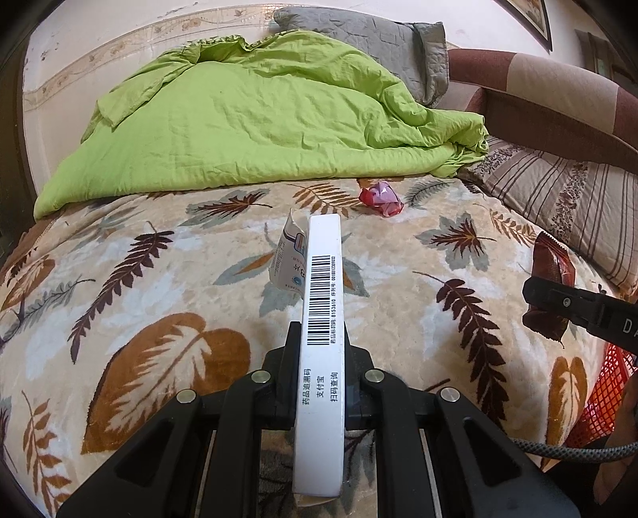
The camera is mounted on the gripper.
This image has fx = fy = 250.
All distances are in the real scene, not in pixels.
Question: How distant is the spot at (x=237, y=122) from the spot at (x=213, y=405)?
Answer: Looks like 55.9 centimeters.

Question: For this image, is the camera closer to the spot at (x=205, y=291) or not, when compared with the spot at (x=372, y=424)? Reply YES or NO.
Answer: NO

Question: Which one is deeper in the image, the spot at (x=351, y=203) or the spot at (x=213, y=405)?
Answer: The spot at (x=351, y=203).

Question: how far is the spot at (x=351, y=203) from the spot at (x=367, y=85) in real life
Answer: Approximately 45.9 centimeters.

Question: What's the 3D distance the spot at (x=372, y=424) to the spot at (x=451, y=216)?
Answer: The distance is about 41.2 centimeters.

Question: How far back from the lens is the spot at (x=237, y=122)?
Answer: Maybe 46.1 centimeters.

